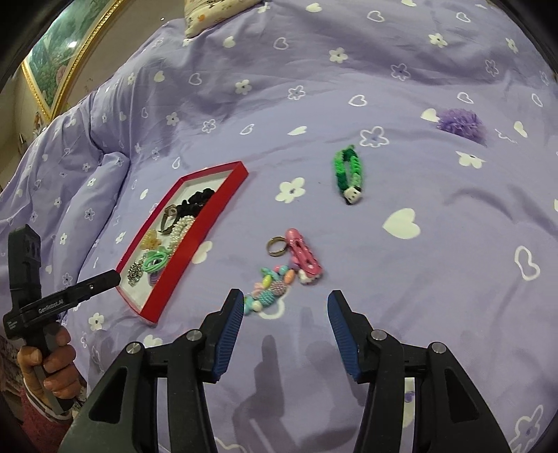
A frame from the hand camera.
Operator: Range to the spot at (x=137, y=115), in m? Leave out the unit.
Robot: 0.508
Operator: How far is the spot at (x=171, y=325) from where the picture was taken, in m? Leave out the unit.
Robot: 0.214
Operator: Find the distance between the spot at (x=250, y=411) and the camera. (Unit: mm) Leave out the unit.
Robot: 121
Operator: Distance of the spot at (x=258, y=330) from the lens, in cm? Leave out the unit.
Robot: 16.9
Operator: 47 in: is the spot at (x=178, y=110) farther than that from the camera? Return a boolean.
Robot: False
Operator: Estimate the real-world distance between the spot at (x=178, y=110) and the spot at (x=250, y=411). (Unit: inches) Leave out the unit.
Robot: 26.7
